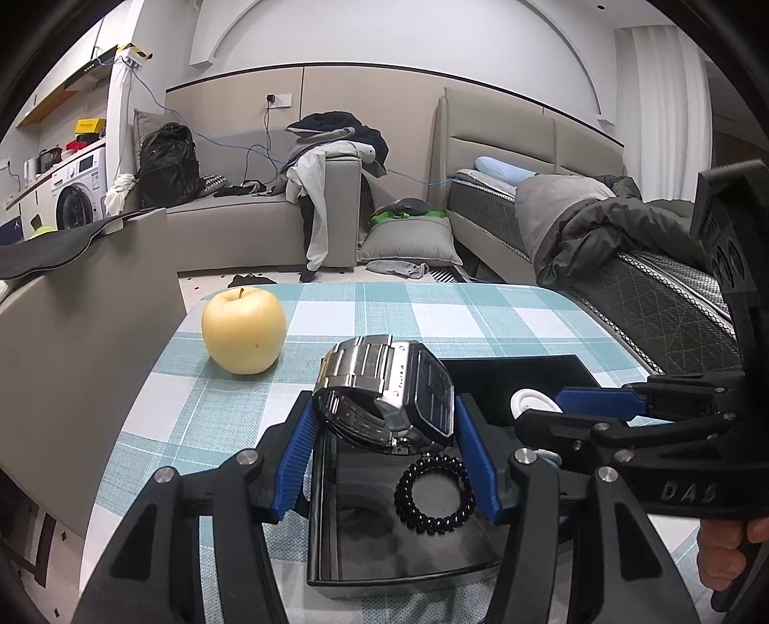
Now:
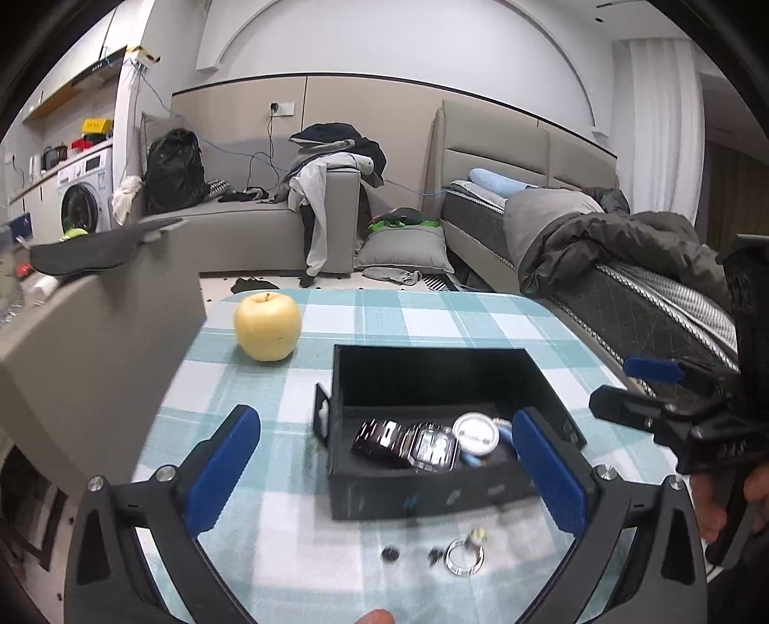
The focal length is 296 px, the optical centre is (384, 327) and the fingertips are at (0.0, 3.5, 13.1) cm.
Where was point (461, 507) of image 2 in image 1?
[477, 580]
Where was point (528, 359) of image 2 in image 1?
[581, 368]
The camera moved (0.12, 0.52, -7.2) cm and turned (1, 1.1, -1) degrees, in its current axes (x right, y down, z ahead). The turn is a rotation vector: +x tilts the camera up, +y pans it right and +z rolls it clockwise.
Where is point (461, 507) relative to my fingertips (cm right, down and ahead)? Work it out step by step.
Same point in image 1: (477, 580)
Lens distortion: too large to triangulate
Estimated depth: about 17.7 cm
Right of the camera: about 5.5 cm
Down from the camera: about 12.8 cm
Offset = (right, down, depth) - fingertips = (5.5, 12.8, 17.7) - (0.0, 3.5, 13.1) = (5.5, 9.3, 4.6) cm
Would closing now pinch that exact spot? no
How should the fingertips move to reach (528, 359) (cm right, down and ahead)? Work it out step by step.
Same point in image 1: (581, 368)
Lens distortion: too large to triangulate
Estimated depth: about 24.3 cm
Right of the camera: about 13.0 cm
Down from the camera: about 2.9 cm
Offset = (right, down, depth) - fingertips = (13.0, 2.9, 24.3) - (0.0, 3.5, 13.1) = (13.0, -0.6, 11.2) cm
Would closing now pinch that exact spot? no
